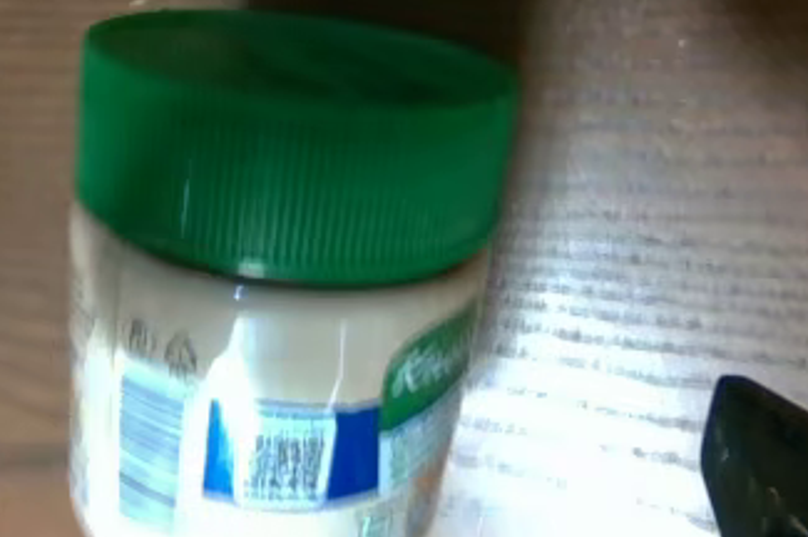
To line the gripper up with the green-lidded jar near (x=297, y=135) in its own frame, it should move 0.3 centimetres left and 3.5 centimetres up.
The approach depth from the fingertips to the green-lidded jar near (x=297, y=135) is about 1.6 centimetres.
